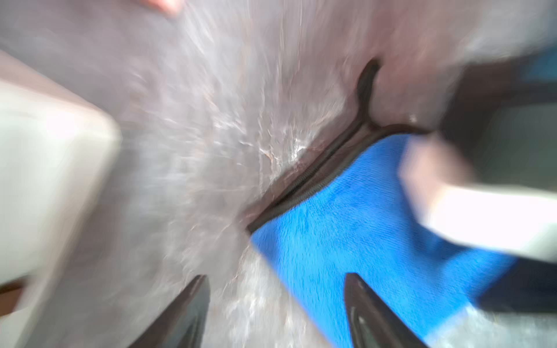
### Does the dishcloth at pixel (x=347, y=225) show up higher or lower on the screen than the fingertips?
The dishcloth at pixel (x=347, y=225) is higher in the picture.

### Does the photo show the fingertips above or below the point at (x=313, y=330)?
The fingertips appear above the point at (x=313, y=330) in the photo.

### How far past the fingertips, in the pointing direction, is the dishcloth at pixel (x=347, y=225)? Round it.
Around 7 centimeters forward.

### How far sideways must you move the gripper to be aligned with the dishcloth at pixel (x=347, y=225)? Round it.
Estimate: 6 centimeters to the right.

